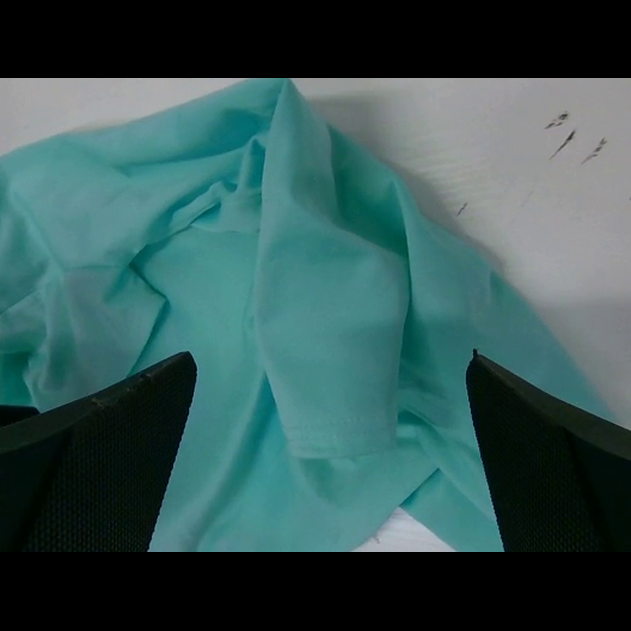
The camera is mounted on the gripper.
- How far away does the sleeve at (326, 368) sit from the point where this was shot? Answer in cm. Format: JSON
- {"value_cm": 20.6}
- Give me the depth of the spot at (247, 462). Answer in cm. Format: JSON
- {"value_cm": 31.2}
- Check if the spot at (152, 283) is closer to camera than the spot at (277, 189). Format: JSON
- {"value": false}
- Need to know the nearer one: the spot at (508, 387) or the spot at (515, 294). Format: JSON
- {"value": "spot at (508, 387)"}
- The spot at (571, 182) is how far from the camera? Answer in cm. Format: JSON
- {"value_cm": 21.0}
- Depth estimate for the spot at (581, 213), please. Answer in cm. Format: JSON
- {"value_cm": 21.0}
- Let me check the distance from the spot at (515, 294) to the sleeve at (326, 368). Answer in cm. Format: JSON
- {"value_cm": 10.1}
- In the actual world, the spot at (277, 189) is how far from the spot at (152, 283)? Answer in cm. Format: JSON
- {"value_cm": 17.4}
